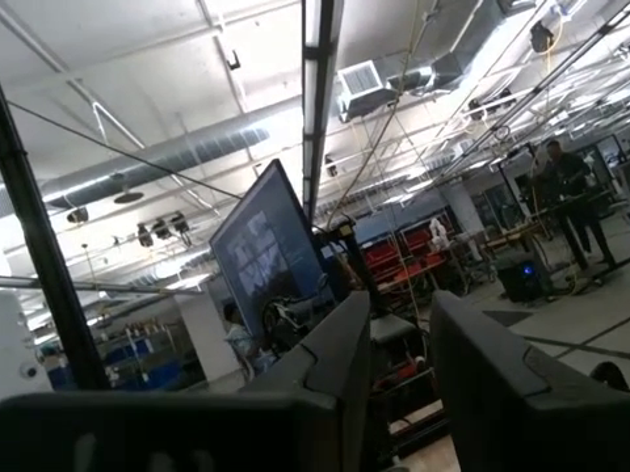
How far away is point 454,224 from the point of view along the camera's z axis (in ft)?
16.581

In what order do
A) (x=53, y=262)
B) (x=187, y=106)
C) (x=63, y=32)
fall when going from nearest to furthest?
1. (x=53, y=262)
2. (x=63, y=32)
3. (x=187, y=106)

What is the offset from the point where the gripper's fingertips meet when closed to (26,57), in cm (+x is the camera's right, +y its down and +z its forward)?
(-170.3, -107.1, 257.7)

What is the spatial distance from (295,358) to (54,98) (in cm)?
359.3

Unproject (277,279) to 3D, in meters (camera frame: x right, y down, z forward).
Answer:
(-0.103, 0.126, 1.236)

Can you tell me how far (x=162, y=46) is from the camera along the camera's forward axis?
9.559ft

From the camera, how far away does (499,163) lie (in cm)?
498.5

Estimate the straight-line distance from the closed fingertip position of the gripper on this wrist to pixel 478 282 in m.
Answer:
5.237

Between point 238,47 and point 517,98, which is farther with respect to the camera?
point 517,98

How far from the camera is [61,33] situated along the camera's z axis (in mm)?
2610

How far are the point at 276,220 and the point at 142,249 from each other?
4.449 meters

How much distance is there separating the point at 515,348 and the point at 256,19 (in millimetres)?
3290

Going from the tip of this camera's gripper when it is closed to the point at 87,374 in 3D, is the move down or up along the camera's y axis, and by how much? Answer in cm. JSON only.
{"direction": "down", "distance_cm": 20.4}

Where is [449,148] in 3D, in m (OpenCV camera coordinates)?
(1.673, -1.084, 5.148)

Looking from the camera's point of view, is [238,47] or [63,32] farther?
[238,47]

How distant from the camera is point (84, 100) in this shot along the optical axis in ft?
10.405

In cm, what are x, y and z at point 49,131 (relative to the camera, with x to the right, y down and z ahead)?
(-193.5, -76.5, 333.1)

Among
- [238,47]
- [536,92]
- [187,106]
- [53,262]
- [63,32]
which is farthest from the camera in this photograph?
[536,92]

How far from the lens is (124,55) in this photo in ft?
9.460

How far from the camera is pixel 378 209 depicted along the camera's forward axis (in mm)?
5099

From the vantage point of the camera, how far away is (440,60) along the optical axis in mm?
4094

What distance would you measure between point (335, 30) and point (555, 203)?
336.0 centimetres

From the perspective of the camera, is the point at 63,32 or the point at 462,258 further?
the point at 462,258

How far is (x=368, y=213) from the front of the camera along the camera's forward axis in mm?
5114

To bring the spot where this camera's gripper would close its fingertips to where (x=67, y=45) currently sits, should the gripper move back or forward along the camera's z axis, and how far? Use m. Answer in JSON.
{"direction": "forward", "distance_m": 2.595}

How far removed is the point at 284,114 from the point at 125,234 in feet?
8.511

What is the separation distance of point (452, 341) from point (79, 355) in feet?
2.550
